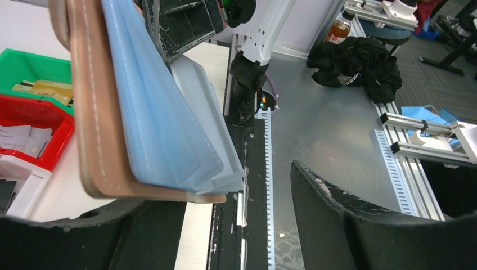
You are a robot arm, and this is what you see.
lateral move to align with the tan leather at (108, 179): left by 32 mm
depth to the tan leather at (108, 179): 60 mm
